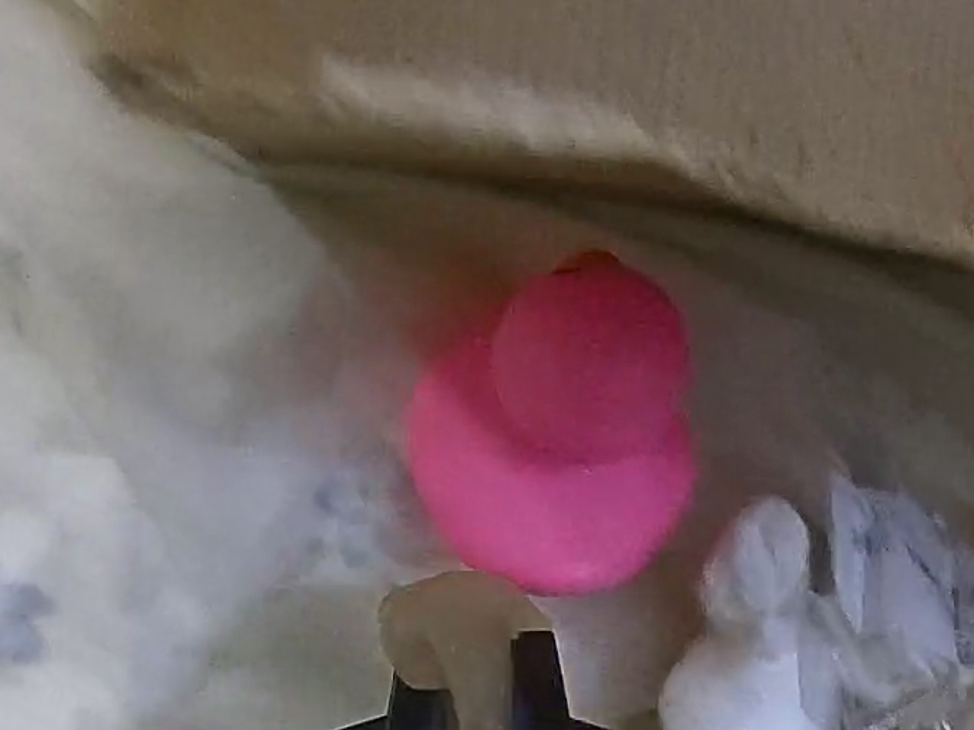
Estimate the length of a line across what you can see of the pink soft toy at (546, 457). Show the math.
Physical span ~ 4.6 cm
Endpoints: (446, 541), (686, 343)
Apparent span = sqrt((686 - 446)**2 + (541 - 343)**2) = 311 px
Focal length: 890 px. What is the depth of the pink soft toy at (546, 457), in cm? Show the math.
Depth = focal length * physical span / apparent span = 890 * 4.6 / 311 = 13.2 cm
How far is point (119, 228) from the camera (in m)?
0.134
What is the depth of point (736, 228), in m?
0.150
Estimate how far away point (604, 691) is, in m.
0.152
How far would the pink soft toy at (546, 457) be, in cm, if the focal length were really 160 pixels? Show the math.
Depth = focal length * physical span / apparent span = 160 * 4.6 / 311 = 2.4 cm
